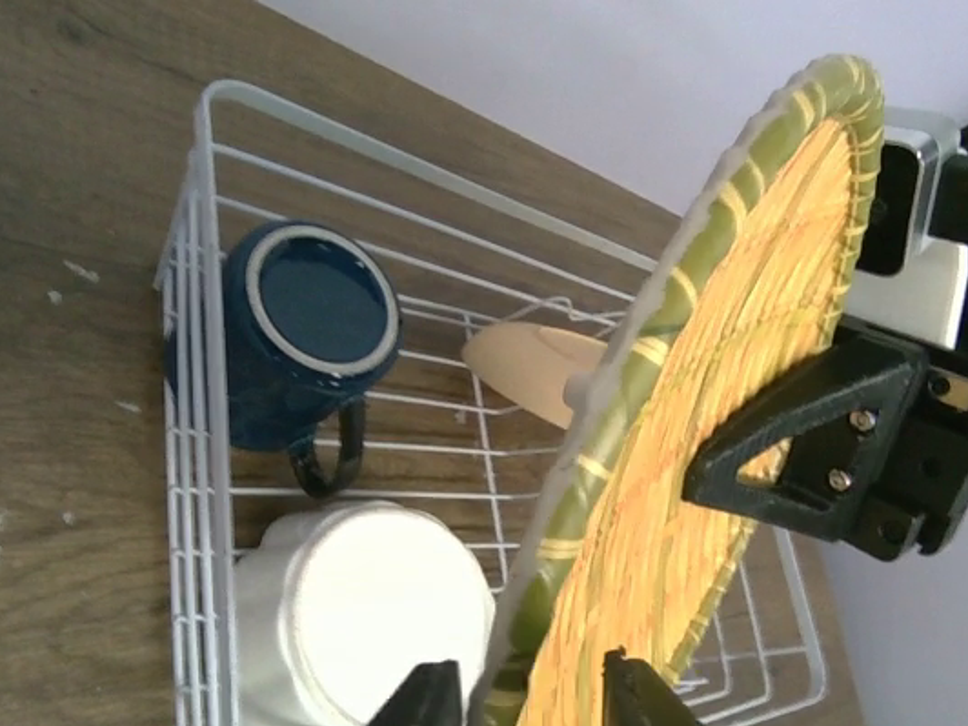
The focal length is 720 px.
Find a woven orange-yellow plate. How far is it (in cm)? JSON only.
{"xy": [623, 564], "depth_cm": 17.0}
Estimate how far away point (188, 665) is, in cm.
31.6
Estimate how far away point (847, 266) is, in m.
0.19
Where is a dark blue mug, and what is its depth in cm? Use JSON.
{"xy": [308, 301], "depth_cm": 30.7}
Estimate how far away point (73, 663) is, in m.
0.29
